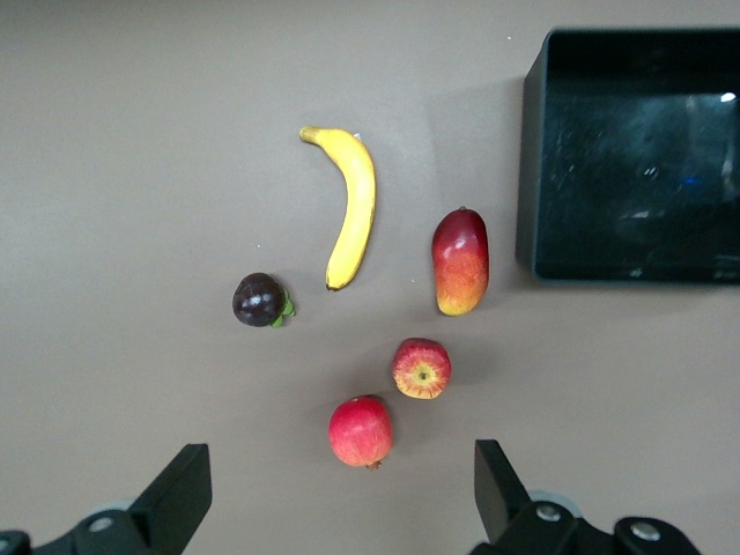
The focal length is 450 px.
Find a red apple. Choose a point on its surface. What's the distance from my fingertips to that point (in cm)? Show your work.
Where the fingertips would meet: pixel (345, 451), depth ≈ 16.4 cm
Red apple: pixel (422, 367), depth ≈ 49.5 cm
Ahead = object depth - fingertip depth = 49.5 - 16.4 = 33.1 cm
Right of the fingertips ≈ 6.4 cm
Down from the fingertips ≈ 3.1 cm
Total distance = √(ahead² + right² + down²) = √(33.1² + 6.4² + 3.1²) = 33.9 cm
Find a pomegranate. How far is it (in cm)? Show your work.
Location: (361, 430)
Opposite edges: (360, 397), (360, 465)
Apparent span = 465 - 397 = 68 px
Actual span ≈ 7.7 cm
Distance from the camera = focal length × actual span / apparent span = 450 × 7.7 / 68 = 51.0 cm
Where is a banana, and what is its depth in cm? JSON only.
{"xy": [342, 147], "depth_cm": 50.0}
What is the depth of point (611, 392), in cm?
56.0
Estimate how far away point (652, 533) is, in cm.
9.3
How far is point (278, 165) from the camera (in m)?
0.534
